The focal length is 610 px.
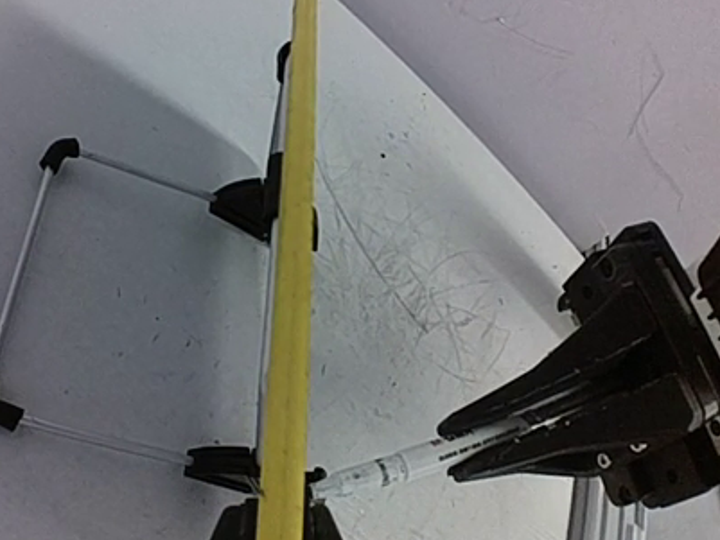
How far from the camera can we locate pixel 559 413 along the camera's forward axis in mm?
192

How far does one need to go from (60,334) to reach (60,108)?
0.143 metres

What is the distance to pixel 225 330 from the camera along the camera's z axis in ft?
1.068

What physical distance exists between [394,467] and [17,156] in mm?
247

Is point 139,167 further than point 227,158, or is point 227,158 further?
point 227,158

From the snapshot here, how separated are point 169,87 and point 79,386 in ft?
0.743

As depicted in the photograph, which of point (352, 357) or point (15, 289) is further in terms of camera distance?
point (352, 357)

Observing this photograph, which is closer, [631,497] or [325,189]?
[631,497]

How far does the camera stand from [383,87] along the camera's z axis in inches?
23.73

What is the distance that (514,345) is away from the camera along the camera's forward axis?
0.521 m

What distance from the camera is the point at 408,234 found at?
0.494 m

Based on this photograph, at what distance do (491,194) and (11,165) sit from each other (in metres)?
0.488

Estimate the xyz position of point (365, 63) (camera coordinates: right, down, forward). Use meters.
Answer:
(0.008, -0.211, 0.603)

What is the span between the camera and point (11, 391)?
0.229 m

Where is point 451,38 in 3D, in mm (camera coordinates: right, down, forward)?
(110, -263, 666)

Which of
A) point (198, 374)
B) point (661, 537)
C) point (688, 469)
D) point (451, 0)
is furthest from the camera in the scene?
point (451, 0)

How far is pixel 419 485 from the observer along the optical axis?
0.367m

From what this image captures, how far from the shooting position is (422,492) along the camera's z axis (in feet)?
1.198

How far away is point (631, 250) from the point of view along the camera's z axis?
20.7 centimetres

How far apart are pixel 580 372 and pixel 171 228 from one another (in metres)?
0.236

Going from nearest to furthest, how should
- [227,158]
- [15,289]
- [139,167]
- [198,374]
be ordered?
[15,289] < [198,374] < [139,167] < [227,158]

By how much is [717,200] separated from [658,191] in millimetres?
81

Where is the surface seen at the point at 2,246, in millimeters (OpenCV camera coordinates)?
(-169, -9, 256)
